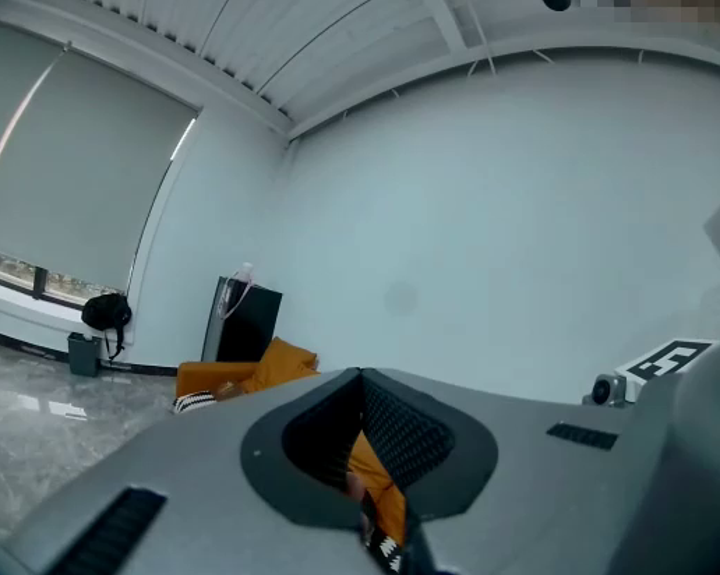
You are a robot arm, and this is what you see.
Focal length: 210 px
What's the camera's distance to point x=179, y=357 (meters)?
Approximately 1.513 meters.

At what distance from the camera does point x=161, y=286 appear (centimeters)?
I'd say 136.1 centimeters.

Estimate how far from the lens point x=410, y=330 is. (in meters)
The depth is 0.941 meters.

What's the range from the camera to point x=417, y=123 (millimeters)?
I'd estimate 1136 millimeters.

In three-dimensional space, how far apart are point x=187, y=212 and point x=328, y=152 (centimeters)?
It comes to 137.1 centimeters.

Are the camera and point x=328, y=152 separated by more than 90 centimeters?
Yes.

